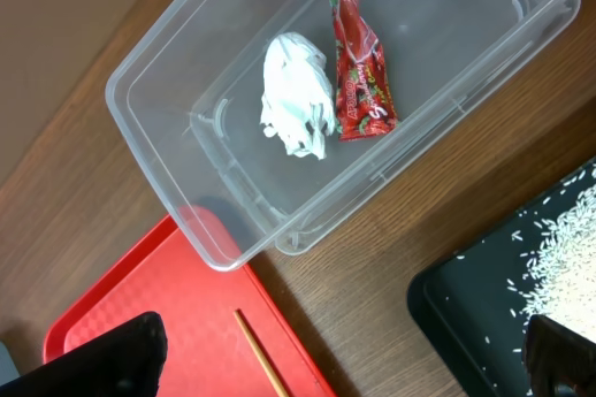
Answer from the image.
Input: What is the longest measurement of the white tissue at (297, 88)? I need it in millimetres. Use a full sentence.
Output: The maximum extent of the white tissue at (297, 88) is roughly 101 mm.
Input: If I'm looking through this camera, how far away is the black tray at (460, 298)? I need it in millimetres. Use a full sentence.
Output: The distance from the camera to the black tray at (460, 298) comes out to 305 mm.
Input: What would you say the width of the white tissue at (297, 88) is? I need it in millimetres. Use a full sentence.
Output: From the image, the width of the white tissue at (297, 88) is estimated at 61 mm.
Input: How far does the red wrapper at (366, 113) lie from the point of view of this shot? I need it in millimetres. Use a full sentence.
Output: As far as I can tell, the red wrapper at (366, 113) is 311 mm from the camera.
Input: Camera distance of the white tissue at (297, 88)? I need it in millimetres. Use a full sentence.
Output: In camera coordinates, the white tissue at (297, 88) has a depth of 318 mm.
